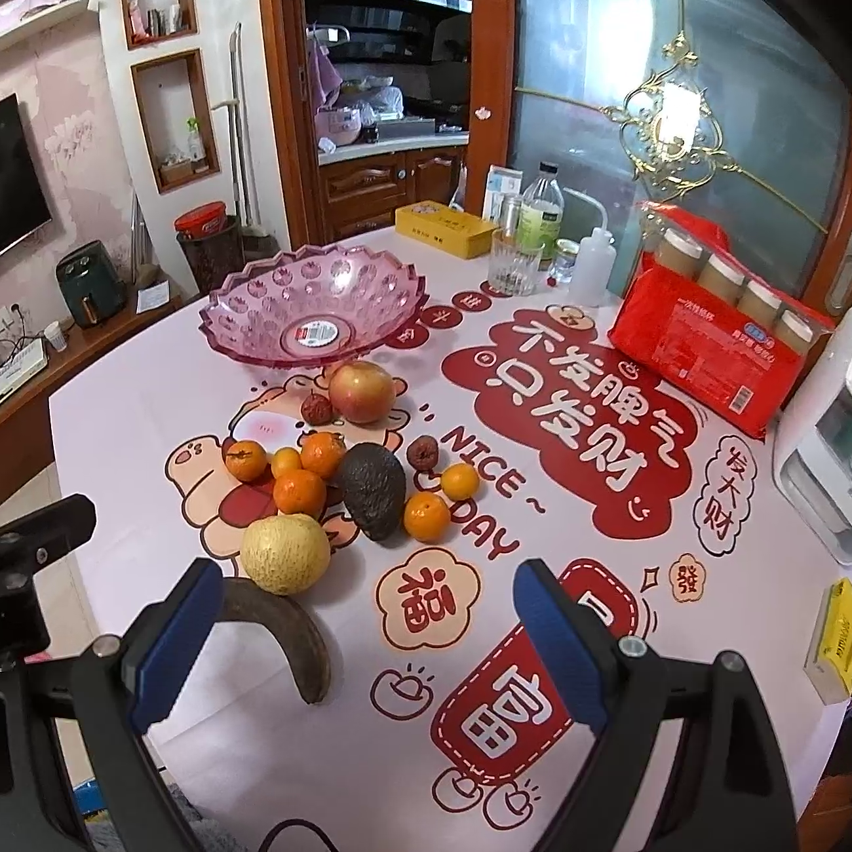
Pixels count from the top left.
Query: Moving the tall bottle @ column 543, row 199 horizontally to reach the apple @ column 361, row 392: right or left?
Result: left
Query: To get to the dark avocado, which way along the depth axis does the tall bottle move, closer to the camera or farther from it?
Result: closer
Query: With the gripper fingers opening to 14 centimetres, is the apple too wide to fit between them? True or false?
Result: false
Query: Which way must the red box @ column 670, row 324 move to reach the yellow box @ column 463, row 234, left or right?
Result: left
Query: To reach the yellow box @ column 463, row 234, which is stationary, would the red box @ column 670, row 324 move closer to the camera or farther from the camera?
Result: farther
Query: When the apple is moved to the tall bottle, is the motion up or down in the image?
Result: up
Query: Which way does the yellow box @ column 463, row 234 need to move relative to the camera to reach the apple, farther or closer?
Result: closer
